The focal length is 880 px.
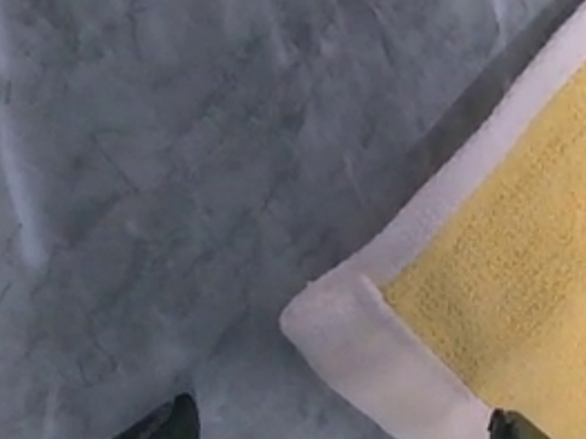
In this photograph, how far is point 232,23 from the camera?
129mm

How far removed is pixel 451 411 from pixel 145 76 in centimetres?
8.3

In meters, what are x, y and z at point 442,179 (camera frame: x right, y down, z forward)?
(0.025, -0.006, 0.144)

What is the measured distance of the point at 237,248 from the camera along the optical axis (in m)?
0.142

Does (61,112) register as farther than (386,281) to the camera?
No

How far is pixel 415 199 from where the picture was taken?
144 millimetres

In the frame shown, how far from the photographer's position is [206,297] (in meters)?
0.144

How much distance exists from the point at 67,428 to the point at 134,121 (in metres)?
0.054

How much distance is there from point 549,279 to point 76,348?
3.26 inches

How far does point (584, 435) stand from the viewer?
17.1 cm

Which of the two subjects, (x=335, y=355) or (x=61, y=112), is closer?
(x=61, y=112)

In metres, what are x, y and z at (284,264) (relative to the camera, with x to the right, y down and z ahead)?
(-0.001, 0.008, 0.144)

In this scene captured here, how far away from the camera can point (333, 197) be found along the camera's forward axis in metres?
0.141

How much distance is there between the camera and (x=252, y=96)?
133 millimetres

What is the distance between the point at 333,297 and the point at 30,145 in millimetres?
53

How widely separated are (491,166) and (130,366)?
6.8 cm

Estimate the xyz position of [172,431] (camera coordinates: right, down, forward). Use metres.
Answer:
(-0.018, 0.032, 0.131)

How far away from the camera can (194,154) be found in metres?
0.135

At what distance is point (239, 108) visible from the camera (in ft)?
0.438

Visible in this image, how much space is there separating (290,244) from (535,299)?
0.157 feet
